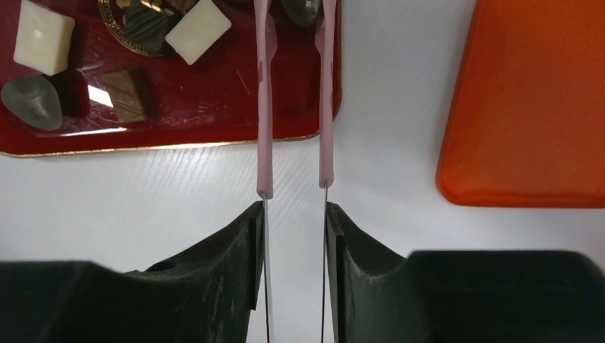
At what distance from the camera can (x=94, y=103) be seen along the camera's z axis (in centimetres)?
20.7

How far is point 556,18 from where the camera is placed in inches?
8.47

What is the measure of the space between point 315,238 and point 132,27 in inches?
7.97

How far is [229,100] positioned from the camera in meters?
0.215

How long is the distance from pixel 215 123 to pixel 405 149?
0.146 m

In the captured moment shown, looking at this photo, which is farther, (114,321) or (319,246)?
(319,246)

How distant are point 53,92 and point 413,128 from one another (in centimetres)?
24.4

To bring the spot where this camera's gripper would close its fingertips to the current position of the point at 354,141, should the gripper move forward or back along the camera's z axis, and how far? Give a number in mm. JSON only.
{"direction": "forward", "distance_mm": 90}

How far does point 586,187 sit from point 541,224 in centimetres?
4.9

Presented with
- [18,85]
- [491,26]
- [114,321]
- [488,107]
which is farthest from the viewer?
[488,107]

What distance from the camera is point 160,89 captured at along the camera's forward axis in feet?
0.684

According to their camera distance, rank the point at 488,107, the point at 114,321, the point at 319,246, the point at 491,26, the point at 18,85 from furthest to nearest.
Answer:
the point at 319,246 → the point at 488,107 → the point at 491,26 → the point at 18,85 → the point at 114,321

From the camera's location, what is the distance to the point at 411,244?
284 millimetres

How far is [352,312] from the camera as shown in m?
0.057

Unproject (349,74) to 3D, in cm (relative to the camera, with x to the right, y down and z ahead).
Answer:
(2.9, -6.7, 21.9)

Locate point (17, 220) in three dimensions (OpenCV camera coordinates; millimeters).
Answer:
(-228, 40, 240)

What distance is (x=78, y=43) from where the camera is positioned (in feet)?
0.632

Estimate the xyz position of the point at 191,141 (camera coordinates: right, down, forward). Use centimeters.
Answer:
(-8.2, -2.0, 21.8)

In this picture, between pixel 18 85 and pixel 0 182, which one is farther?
pixel 0 182

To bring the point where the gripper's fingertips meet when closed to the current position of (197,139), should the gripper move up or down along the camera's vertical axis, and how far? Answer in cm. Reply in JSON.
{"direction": "up", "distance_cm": 4.0}

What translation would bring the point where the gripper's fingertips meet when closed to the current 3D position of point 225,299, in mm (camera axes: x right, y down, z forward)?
(-14, 12, -75)

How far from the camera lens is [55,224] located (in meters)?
0.245

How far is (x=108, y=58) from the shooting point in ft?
0.649

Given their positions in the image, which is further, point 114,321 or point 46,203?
point 46,203

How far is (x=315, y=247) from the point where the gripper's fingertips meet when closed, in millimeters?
136

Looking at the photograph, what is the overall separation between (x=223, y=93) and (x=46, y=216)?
176 mm

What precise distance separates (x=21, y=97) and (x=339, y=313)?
225 millimetres
